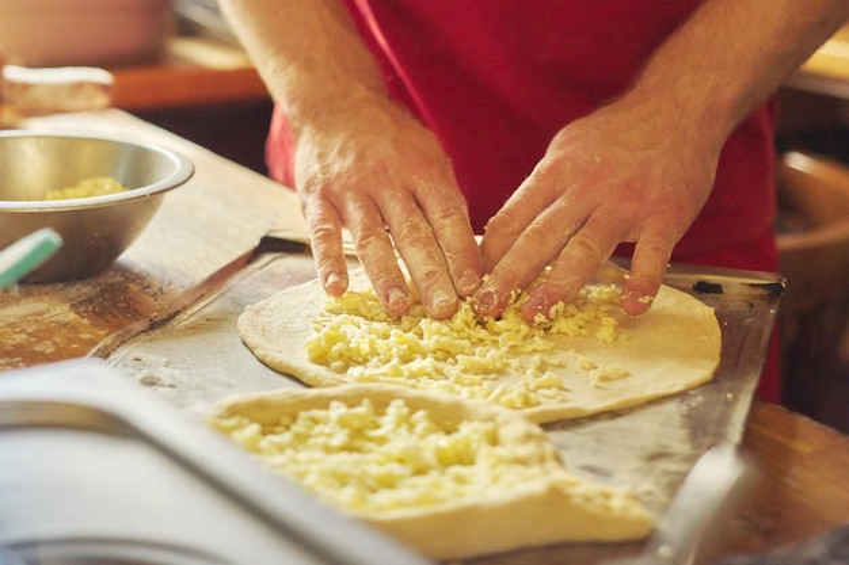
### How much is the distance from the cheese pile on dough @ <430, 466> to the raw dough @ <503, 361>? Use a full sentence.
A string stretched from the cheese pile on dough @ <430, 466> to the raw dough @ <503, 361> would measure 14.8 centimetres.

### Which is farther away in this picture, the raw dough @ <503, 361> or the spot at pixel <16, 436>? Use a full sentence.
Given the raw dough @ <503, 361> and the spot at pixel <16, 436>, the farther one from the lens is the raw dough @ <503, 361>.

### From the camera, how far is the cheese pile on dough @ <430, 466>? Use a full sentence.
From the viewpoint of this photo, the cheese pile on dough @ <430, 466> is 78.3 centimetres away.

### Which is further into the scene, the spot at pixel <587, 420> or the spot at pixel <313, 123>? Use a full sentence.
When the spot at pixel <587, 420> and the spot at pixel <313, 123> are compared by camera distance, the farther is the spot at pixel <313, 123>.

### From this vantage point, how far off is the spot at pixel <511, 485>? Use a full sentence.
In this image, the depth of the spot at pixel <511, 485> is roughly 76.3 centimetres.

